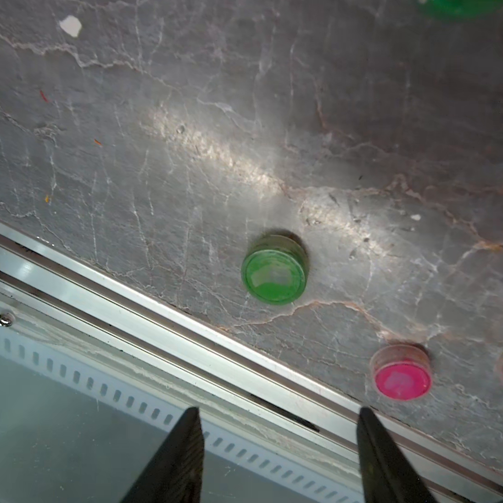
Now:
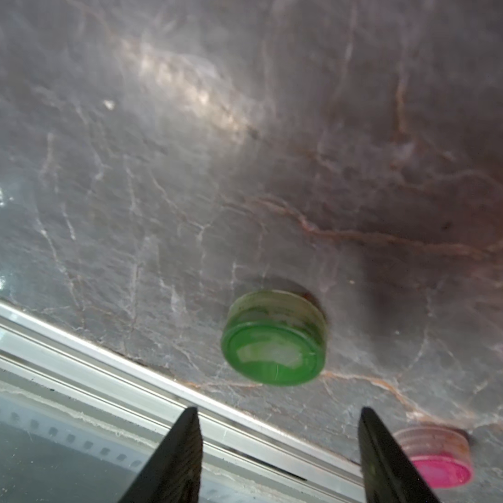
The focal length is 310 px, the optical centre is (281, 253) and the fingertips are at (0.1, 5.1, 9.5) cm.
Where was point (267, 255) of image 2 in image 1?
[265, 211]
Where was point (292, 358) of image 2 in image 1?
[285, 276]
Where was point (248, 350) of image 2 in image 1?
[258, 274]
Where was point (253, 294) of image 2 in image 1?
[259, 239]
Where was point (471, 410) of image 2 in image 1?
[419, 322]
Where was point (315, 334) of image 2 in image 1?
[299, 258]
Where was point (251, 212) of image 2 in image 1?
[254, 183]
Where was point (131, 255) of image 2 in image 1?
[186, 221]
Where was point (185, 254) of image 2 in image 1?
[217, 216]
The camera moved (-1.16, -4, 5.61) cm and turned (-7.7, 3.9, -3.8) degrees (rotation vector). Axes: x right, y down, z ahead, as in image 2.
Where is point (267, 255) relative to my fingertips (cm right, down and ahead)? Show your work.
In image 1: (265, 211)
Lens distortion: small
With the camera's turn undone = (265, 211) rotated by (7.7, -3.9, 3.8) degrees = (247, 165)
Shift in y = 165 - 255 = -90 px
Pixels from centre = 165 - 253 = -88 px
Depth = (focal length * move down - pixels from centre * move ahead) / shift = (310 * (-4) - (-88) * 5.61) / (-90) = (-1240 - (-493.68)) / (-90) = -746.32 / (-90) = 8.3 cm
Right of the camera = (x - centre x) * depth / focal length = (267 - 281) * 8.3 / 310 = -0.4 cm
Down from the camera = (y - centre y) * depth / focal length = (255 - 253) * 8.3 / 310 = 0.1 cm
Offset = (right, down, depth) - fingertips = (-0.4, 0.1, 8.3) - (0.1, 5.1, 9.5) = (-0.5, -5.0, -1.2) cm
Would closing now pinch that exact spot? no
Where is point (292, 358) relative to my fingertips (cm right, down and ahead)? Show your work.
In image 1: (285, 276)
Lens distortion: small
With the camera's turn undone = (285, 276) rotated by (7.7, -3.9, 3.8) degrees = (264, 234)
Shift in y = 234 - 358 = -124 px
Pixels from centre = 234 - 253 = -19 px
Depth = (focal length * move down - pixels from centre * move ahead) / shift = (310 * (-4) - (-19) * 5.61) / (-124) = (-1240 - (-106.59)) / (-124) = -1133.41 / (-124) = 9.1 cm
Right of the camera ~ 0.3 cm
Down from the camera ~ 2.9 cm
Offset = (right, down, depth) - fingertips = (0.3, 2.9, 9.1) - (0.1, 5.1, 9.5) = (0.2, -2.2, -0.4) cm
Would closing now pinch that exact spot? no
